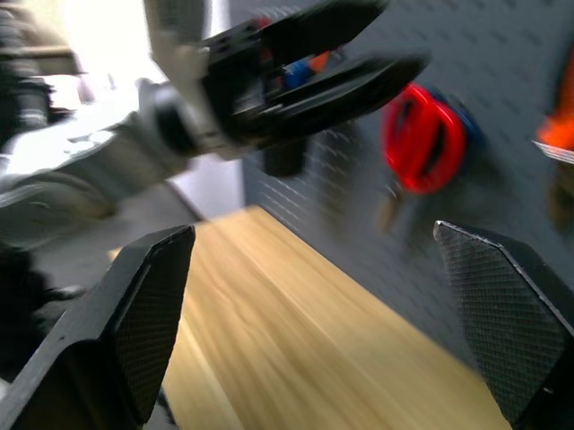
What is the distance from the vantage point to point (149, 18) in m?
0.136

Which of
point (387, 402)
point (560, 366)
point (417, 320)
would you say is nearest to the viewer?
point (560, 366)

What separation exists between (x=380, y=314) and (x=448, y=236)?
1.298 ft

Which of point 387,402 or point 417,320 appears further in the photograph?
point 417,320

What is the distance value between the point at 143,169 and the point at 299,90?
0.105m

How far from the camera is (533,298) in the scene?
0.065 meters

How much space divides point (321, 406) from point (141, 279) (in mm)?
348

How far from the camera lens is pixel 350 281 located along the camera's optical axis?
528 millimetres

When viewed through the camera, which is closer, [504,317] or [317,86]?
[504,317]

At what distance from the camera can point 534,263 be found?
0.070 meters

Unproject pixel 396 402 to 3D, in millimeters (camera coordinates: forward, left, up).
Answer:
(354, -117, -193)

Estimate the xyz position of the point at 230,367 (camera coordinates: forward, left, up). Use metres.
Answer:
(0.402, 0.058, -0.178)

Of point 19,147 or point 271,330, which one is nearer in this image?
point 19,147

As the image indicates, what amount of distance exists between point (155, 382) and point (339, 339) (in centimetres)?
39.0

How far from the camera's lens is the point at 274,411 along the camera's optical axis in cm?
35.3

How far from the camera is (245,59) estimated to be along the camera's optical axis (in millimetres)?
166

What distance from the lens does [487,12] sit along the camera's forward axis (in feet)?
0.872

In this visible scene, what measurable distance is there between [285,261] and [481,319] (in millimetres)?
505

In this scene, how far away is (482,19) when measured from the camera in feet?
0.886

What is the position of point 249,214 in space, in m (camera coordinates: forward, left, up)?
(0.718, 0.065, -0.003)

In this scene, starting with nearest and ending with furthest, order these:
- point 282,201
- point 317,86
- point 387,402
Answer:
1. point 317,86
2. point 387,402
3. point 282,201

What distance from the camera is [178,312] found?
8.7 cm

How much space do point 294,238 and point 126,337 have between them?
1.894ft
